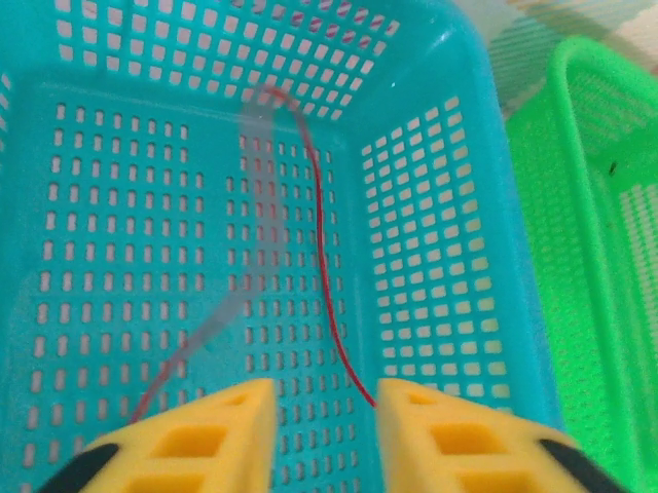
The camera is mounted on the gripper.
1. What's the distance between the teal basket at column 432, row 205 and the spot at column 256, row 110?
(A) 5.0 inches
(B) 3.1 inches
(A) 5.0 inches
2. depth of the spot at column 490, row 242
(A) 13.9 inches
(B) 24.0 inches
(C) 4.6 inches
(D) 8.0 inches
(D) 8.0 inches
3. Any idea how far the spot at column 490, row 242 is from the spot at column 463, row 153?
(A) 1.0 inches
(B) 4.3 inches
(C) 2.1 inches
(C) 2.1 inches
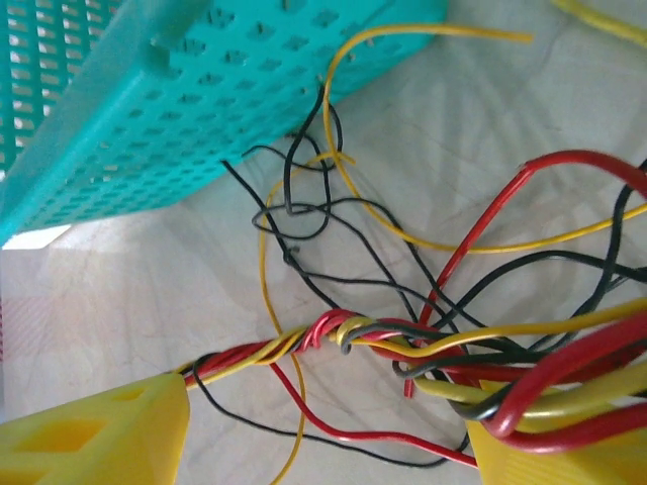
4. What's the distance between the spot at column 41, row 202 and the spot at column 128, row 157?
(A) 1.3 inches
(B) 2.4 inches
(A) 1.3 inches
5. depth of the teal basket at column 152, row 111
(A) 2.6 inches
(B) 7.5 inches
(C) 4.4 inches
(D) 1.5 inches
(C) 4.4 inches
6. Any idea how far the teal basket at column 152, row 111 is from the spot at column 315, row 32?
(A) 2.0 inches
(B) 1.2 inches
(A) 2.0 inches
